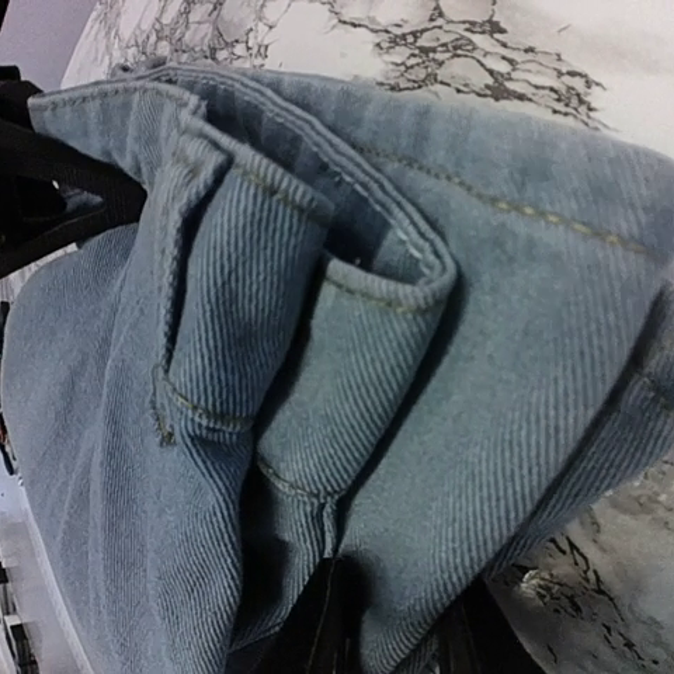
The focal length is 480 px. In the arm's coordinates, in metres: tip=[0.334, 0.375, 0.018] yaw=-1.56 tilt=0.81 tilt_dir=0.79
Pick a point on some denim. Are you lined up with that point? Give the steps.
Denim: at (385, 330)
Going straight down, the gripper lands at: (389, 579)
Gap right in the image ≈ 0.007 m
Gap up in the image ≈ 0.051 m
Image right, in the arm's axes = (cos(yaw), sin(yaw)) = (cos(-1.56), sin(-1.56)) = (0.011, -1.000)
Image up, in the arm's axes = (-sin(yaw), cos(yaw)) = (1.000, 0.011)
Move = gap right × image right + gap up × image up = 0.007 × (0.011, -1.000) + 0.051 × (1.000, 0.011) = (0.051, -0.006) m
Goal = tip + move = (0.334, 0.375) + (0.051, -0.006) = (0.385, 0.369) m
Length of the move = √(0.051² + (-0.006)²) = 0.051 m
Lined up (within 0.02 m)? 0.051 ≥ 0.02, so no
